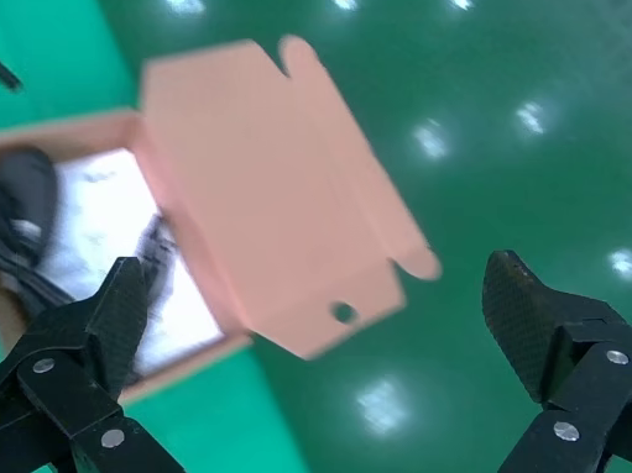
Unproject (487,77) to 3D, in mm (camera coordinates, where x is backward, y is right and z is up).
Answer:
(-805, 248, 232)

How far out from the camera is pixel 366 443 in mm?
537

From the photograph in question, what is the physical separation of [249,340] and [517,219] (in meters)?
0.457

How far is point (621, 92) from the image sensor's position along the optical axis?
0.846 m

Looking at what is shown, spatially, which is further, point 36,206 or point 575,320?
point 36,206

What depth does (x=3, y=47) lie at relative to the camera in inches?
20.22

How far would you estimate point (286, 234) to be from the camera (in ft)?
1.700

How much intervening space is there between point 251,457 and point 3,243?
0.279 metres

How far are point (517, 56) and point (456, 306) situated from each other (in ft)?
1.303

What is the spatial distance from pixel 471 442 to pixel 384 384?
12.6cm

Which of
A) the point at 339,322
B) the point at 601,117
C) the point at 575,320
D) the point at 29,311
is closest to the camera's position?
the point at 575,320

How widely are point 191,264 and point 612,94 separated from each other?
697 millimetres

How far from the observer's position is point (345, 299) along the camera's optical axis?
1.705 ft

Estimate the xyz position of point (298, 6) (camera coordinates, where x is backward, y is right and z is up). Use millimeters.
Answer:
(-756, -26, 322)

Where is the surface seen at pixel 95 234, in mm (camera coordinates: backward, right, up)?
(-482, -203, 2)

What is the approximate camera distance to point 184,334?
0.487 metres

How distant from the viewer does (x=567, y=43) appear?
845 millimetres

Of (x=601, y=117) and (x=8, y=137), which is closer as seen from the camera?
(x=8, y=137)

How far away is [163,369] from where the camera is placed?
0.464 m

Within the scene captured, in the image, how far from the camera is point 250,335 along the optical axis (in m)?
0.471

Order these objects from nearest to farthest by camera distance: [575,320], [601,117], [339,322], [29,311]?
[575,320] → [29,311] → [339,322] → [601,117]

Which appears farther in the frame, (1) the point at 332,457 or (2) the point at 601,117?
(2) the point at 601,117

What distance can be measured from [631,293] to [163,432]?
0.650 meters
